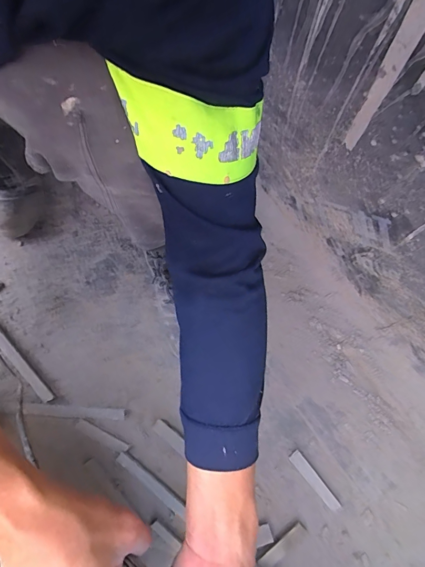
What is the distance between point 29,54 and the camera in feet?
0.58

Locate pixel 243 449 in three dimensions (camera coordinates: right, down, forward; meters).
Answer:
(0.027, 0.147, 0.310)

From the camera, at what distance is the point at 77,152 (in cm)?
22.0

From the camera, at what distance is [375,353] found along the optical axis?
61.3cm

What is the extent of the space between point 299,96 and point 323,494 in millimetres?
590

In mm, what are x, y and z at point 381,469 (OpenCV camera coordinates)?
(278, 307, 579)

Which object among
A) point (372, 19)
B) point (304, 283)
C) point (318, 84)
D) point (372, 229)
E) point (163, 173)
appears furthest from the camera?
point (304, 283)

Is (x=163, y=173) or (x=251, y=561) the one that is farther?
(x=251, y=561)

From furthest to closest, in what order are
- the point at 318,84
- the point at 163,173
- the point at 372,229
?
1. the point at 372,229
2. the point at 318,84
3. the point at 163,173

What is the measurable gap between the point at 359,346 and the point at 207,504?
42.1 centimetres

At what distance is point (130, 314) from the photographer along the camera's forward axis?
0.65m

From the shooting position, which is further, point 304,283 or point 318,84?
point 304,283

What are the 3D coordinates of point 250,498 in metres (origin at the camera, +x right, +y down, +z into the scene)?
(0.033, 0.188, 0.308)

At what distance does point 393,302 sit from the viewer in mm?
513

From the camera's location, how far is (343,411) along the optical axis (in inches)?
23.73

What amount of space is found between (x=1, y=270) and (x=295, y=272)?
0.57 m

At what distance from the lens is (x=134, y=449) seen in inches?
23.32

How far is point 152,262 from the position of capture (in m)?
0.55

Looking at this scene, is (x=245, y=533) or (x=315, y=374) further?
(x=315, y=374)

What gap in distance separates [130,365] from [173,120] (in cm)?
50.1

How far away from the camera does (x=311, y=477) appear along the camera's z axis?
0.58 m

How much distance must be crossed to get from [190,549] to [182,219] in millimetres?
278

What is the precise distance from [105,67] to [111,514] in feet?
1.02
